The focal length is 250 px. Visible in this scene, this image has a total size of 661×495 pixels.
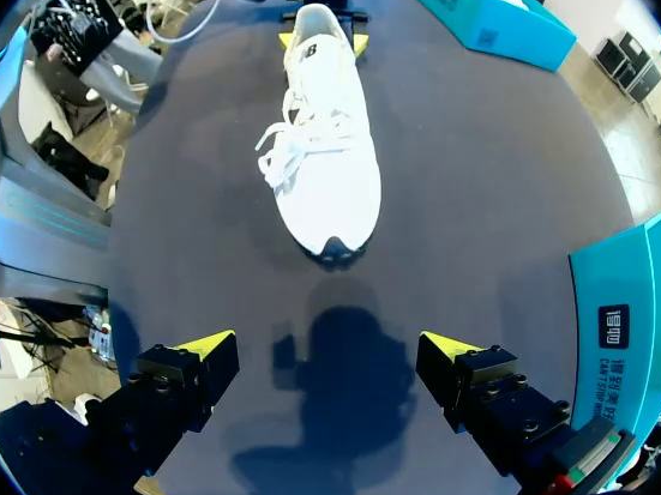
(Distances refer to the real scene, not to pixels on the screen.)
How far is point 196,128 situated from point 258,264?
230 mm

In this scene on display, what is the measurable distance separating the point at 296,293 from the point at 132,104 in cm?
49.4

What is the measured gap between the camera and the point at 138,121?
323mm

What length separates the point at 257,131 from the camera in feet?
0.948

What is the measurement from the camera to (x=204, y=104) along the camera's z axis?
0.311 meters

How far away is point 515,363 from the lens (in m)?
0.063

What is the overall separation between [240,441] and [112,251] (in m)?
0.311

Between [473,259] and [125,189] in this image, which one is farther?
[125,189]

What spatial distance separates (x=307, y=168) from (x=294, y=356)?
17.4 cm

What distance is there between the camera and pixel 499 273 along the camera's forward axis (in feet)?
0.766

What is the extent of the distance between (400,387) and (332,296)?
4.57 inches

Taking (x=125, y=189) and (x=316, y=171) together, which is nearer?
(x=316, y=171)

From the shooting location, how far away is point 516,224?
0.799 feet

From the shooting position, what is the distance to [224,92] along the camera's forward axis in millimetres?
313

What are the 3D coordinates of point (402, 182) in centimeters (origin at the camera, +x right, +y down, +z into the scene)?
(7.9, -7.1, 26.2)

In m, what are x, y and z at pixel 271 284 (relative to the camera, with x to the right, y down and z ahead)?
(-0.059, 0.037, 0.246)

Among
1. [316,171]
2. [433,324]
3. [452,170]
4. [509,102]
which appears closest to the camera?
[316,171]

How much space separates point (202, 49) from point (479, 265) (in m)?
0.627

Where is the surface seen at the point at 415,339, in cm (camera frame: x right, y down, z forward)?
(8.3, 9.1, 22.6)

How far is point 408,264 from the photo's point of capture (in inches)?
9.55

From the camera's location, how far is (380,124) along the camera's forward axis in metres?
0.281

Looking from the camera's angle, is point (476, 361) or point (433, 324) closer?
point (476, 361)

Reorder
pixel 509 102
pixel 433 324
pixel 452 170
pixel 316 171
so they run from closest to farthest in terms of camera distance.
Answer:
pixel 316 171 < pixel 433 324 < pixel 452 170 < pixel 509 102
